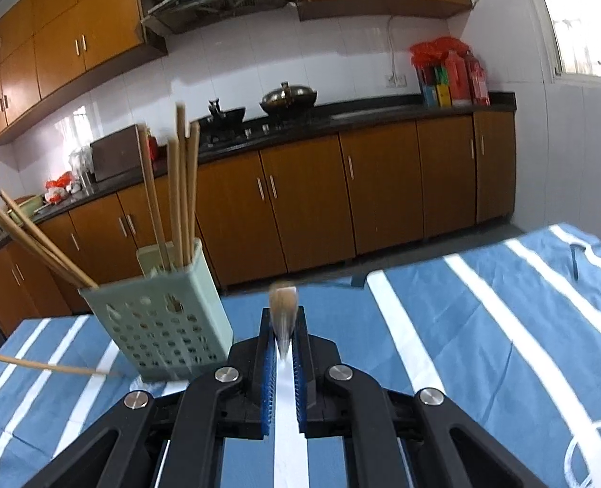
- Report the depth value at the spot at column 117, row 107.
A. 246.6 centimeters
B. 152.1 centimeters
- B.
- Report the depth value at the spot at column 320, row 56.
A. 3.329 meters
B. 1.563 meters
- B.
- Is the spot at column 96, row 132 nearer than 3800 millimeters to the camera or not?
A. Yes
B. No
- A.
